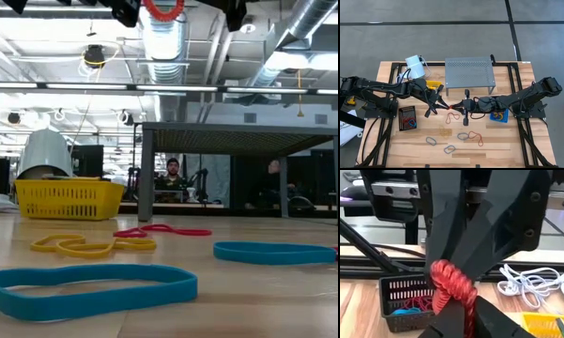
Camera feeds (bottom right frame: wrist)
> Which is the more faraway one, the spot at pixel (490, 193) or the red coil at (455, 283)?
The spot at pixel (490, 193)
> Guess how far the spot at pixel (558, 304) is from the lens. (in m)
0.542 meters
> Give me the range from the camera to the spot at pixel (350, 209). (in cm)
85.4 centimeters
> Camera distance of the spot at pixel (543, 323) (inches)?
16.7 inches
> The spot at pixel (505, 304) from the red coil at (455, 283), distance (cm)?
45.5 centimeters
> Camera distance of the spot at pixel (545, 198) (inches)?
5.3 inches
